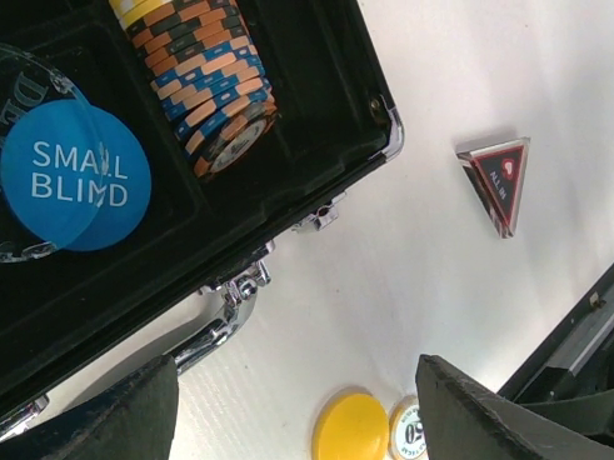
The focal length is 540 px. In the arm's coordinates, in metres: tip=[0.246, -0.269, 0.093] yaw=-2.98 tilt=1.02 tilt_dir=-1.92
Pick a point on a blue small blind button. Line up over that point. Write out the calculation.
Blue small blind button: at (76, 175)
Going straight down, the gripper lands at: (167, 339)
Offset right in the image: about -0.039 m
Offset up in the image: about 0.058 m
Image right, in the arm's axes = (cos(yaw), sin(yaw)) = (cos(-2.98), sin(-2.98)) = (-0.987, -0.161)
Image up, in the arm's axes = (-sin(yaw), cos(yaw)) = (0.161, -0.987)
Move = offset right * image right + offset up * image up = -0.039 * (-0.987, -0.161) + 0.058 * (0.161, -0.987) = (0.048, -0.051) m
New position = tip + move = (0.246, -0.269) + (0.048, -0.051) = (0.294, -0.320) m
Distance to move = sqrt(0.048^2 + (-0.051)^2) = 0.070 m
Already lined up (within 0.02 m)? 0.070 >= 0.02, so no
